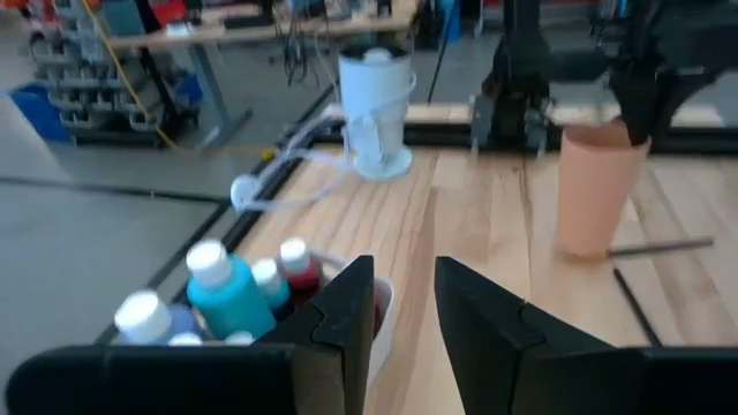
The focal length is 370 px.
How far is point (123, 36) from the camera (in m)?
2.17
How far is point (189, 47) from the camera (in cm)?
246.5
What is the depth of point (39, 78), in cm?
268.1
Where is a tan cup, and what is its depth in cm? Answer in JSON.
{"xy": [601, 161], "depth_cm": 36.0}
